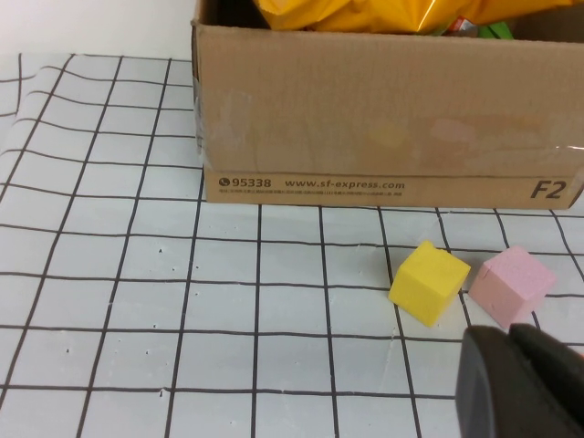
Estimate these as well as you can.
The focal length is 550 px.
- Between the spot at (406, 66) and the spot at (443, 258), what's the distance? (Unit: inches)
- Roughly 5 inches.
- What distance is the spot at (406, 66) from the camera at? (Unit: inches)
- The spot at (406, 66) sits about 14 inches away.
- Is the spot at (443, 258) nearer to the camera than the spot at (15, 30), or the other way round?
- The spot at (443, 258), I think.
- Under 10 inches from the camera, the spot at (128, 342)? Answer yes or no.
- no
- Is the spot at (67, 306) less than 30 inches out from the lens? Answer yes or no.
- yes
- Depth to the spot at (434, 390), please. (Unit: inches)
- Estimated at 14 inches.
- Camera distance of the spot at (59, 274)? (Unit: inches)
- It's about 15 inches away.
